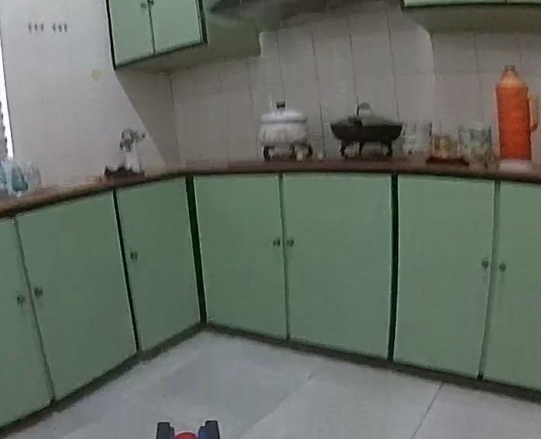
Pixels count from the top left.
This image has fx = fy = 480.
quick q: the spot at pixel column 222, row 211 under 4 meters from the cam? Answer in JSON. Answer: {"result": true}
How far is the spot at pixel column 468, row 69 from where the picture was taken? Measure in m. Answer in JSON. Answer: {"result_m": 1.88}
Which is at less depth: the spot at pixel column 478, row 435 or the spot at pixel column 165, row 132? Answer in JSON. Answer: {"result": "spot at pixel column 478, row 435"}
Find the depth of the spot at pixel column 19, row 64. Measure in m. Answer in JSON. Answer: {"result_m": 1.92}
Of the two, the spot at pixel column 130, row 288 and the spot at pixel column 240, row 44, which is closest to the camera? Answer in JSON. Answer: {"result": "spot at pixel column 130, row 288"}
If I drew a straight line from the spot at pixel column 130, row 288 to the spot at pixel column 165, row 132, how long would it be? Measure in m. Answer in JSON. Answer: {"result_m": 1.18}
